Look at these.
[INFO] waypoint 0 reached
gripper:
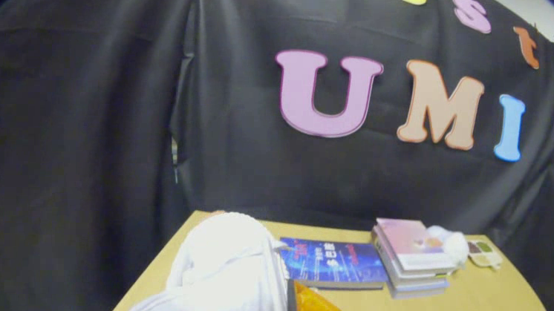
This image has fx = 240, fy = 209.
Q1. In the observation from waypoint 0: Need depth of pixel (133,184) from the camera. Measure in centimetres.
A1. 61.5

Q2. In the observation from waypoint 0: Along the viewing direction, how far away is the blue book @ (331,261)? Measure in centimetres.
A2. 50.8

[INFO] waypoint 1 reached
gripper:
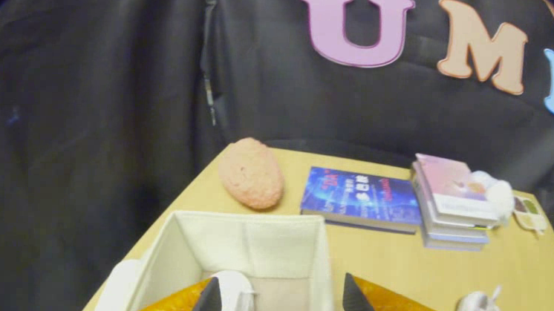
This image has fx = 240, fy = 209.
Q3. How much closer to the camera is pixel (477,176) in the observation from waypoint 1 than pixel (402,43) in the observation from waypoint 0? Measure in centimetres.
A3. 16.7

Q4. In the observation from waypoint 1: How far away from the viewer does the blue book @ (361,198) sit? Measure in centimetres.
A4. 48.8

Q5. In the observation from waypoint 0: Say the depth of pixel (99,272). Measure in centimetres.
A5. 46.0

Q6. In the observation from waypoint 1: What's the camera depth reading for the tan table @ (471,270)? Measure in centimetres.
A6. 32.0

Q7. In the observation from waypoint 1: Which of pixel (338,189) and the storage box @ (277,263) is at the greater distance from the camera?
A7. pixel (338,189)

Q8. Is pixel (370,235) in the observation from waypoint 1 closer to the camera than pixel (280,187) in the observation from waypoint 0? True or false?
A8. True.

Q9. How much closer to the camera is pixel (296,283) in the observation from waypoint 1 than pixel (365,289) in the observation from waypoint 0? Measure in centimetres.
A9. 11.6

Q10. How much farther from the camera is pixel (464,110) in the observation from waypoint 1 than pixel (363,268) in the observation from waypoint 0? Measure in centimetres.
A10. 9.9

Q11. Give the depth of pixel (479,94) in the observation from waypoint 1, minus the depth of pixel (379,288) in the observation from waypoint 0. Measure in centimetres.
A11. 9.2

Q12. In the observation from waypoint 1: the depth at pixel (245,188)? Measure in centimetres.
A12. 47.6

